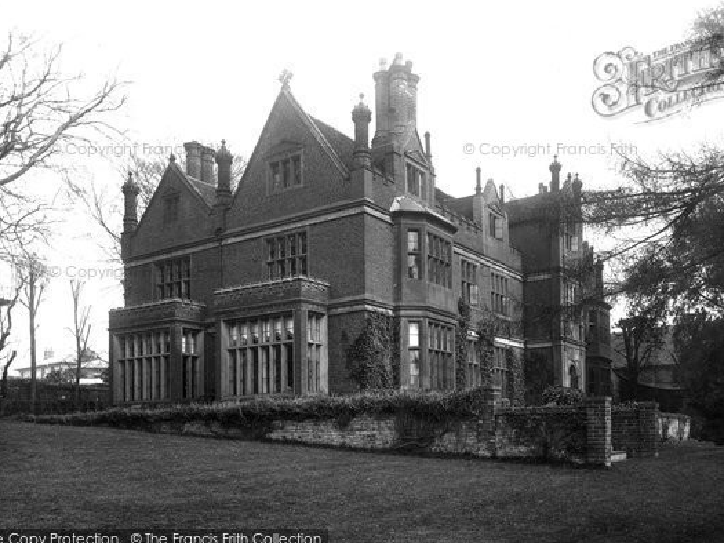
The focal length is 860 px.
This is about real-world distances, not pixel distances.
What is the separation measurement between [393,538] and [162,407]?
1982 cm

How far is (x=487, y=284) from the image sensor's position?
34534 millimetres

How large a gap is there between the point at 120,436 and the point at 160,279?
11.7 metres

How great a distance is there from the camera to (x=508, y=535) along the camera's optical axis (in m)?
10.1

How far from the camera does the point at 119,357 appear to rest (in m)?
29.8

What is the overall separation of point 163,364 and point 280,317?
5.66 m

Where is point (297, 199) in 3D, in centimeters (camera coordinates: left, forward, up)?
(204, 2711, 228)

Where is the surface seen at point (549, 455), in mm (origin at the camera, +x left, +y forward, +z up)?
(-3965, 18194, -3892)

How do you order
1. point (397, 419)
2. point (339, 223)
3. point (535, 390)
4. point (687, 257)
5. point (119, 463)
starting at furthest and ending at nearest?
point (535, 390) > point (339, 223) > point (397, 419) > point (119, 463) > point (687, 257)

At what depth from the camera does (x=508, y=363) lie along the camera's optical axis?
117 ft

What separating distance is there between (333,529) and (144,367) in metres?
20.3

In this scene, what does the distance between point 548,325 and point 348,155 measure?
17.7 m

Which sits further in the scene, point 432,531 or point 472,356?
point 472,356

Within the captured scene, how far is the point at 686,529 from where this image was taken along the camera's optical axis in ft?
36.0

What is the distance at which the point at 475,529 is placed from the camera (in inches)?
408

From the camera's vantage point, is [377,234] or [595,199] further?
[377,234]

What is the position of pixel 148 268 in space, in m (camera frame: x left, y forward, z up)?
(7.98, 32.23, 0.13)

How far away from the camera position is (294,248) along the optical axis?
2723 cm

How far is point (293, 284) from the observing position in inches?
985

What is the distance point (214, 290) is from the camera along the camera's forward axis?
93.6 feet

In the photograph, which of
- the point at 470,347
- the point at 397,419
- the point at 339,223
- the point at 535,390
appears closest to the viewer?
the point at 397,419

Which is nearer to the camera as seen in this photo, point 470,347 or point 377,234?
point 377,234

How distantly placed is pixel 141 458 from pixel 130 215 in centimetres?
1844
